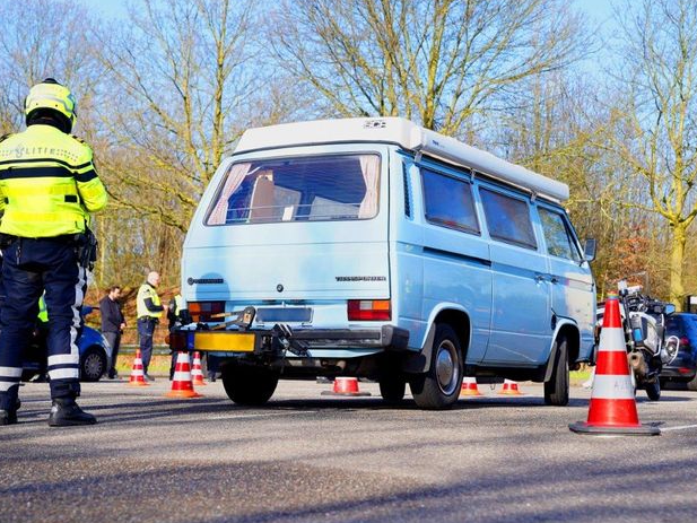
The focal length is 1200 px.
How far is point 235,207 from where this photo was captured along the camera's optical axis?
9.77 metres

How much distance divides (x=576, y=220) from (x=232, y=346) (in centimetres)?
2930

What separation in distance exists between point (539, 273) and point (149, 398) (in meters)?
3.88

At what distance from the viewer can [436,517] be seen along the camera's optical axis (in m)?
4.25

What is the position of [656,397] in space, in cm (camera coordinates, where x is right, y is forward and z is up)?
(372, 1442, -163)

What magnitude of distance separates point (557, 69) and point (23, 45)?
15822 millimetres

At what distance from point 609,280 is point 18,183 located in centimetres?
3531

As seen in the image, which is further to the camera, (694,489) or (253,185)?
(253,185)

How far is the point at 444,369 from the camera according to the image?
9779 mm

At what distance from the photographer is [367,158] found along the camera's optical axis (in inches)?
368

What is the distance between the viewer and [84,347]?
19210mm

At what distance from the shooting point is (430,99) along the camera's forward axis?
27052 mm

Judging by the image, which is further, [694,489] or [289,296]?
[289,296]

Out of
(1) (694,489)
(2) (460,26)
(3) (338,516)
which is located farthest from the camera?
(2) (460,26)

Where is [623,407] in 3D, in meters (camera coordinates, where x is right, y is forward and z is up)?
(1.75, 7.62, -0.93)

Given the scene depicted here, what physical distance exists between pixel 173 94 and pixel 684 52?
13416 millimetres

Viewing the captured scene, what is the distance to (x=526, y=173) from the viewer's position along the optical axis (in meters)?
11.6

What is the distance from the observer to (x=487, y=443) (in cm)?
677

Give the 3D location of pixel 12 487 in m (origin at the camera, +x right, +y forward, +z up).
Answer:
(-1.36, 4.88, -0.91)

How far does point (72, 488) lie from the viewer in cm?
486

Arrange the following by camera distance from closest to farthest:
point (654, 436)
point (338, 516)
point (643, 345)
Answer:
point (338, 516), point (654, 436), point (643, 345)

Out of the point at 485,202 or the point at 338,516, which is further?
the point at 485,202

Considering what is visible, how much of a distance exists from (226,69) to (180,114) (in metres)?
1.59
